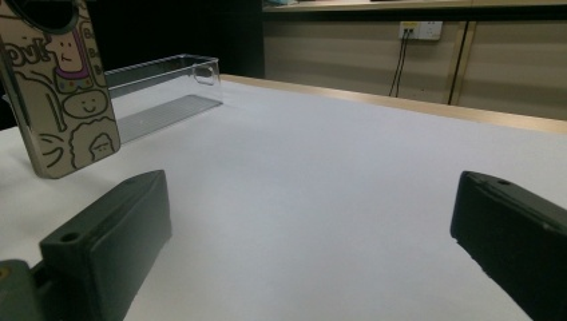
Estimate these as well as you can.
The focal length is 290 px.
Q: So which is further, the point at column 130, row 202 or the point at column 415, row 198?
A: the point at column 415, row 198
Q: the depth at the point at column 423, row 250? Roughly is fine.
A: 20 cm
Q: the depth at the point at column 431, row 87? Roughly is fine.
A: 141 cm
Q: Assess if the point at column 372, row 130 is at a larger distance from the camera than the point at column 162, row 284. (yes/no)
A: yes
Q: In this picture, how far from the camera is the point at column 285, row 94? Roughly is fine.
A: 50 cm
Q: Calculate the distance from the point at column 431, row 87 to the point at column 162, row 284. Roughly is fine.
A: 152 cm
